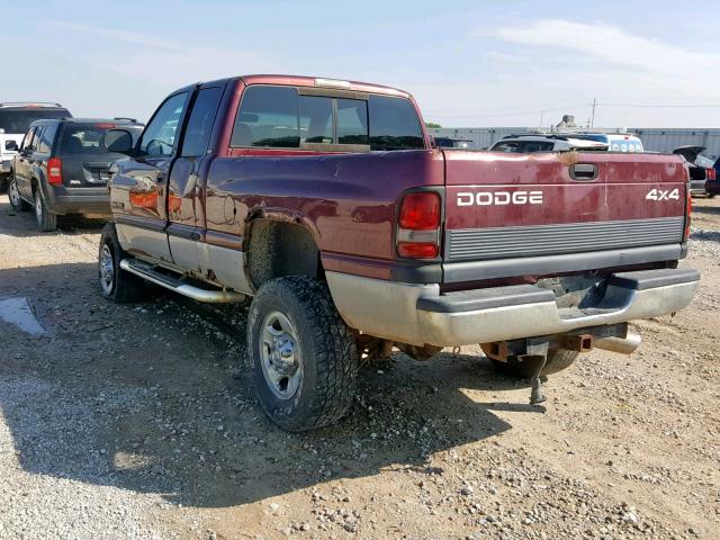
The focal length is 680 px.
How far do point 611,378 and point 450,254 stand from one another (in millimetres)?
2447

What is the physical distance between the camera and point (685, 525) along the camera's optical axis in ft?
10.3

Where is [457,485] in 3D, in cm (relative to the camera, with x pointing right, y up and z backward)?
(50, -110, -347)

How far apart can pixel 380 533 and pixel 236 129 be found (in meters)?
2.90

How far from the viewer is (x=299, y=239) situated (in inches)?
170

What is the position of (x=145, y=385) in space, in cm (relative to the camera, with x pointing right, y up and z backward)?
(-148, -80, -471)

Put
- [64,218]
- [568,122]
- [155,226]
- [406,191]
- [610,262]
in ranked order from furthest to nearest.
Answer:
[568,122]
[64,218]
[155,226]
[610,262]
[406,191]

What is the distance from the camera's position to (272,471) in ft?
11.8

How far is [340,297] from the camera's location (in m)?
3.54

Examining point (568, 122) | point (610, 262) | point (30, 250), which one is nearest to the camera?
point (610, 262)

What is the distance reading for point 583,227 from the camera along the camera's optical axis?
354 centimetres

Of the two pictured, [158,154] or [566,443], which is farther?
[158,154]

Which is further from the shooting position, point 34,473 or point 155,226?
point 155,226

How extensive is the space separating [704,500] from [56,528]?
308 cm

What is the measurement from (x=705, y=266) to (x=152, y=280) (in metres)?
7.29

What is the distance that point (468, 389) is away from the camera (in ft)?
15.5

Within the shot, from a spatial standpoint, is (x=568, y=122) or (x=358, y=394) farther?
(x=568, y=122)

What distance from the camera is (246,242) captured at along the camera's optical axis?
4379 millimetres

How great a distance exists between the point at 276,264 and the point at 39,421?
1717 mm

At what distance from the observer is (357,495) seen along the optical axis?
3.39 metres

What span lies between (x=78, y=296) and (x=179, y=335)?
6.50 ft

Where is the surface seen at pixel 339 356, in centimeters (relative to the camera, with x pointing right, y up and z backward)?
(-11, -46, -366)

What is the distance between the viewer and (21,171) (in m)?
13.0
